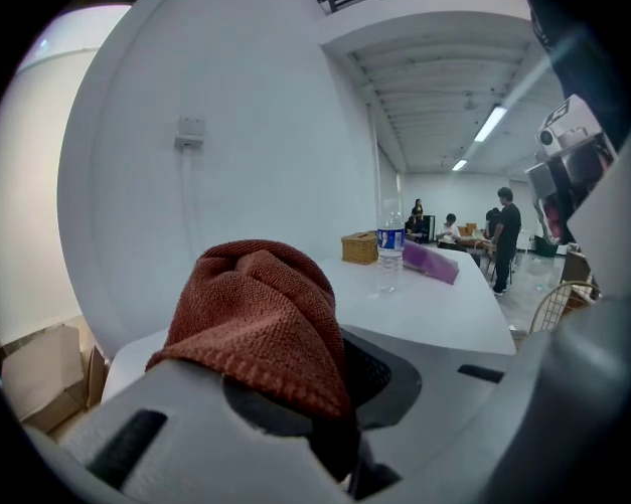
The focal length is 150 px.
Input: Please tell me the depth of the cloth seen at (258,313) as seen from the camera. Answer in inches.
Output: approximately 2.3 inches
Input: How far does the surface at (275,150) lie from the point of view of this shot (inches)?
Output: approximately 22.3 inches
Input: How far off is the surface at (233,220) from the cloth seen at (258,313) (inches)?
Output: approximately 20.0 inches
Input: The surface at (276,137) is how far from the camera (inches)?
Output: approximately 21.9 inches
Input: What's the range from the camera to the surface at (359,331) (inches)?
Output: approximately 9.7 inches
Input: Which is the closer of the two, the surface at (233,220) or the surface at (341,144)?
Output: the surface at (233,220)
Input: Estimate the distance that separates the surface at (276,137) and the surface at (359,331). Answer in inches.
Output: approximately 29.7 inches
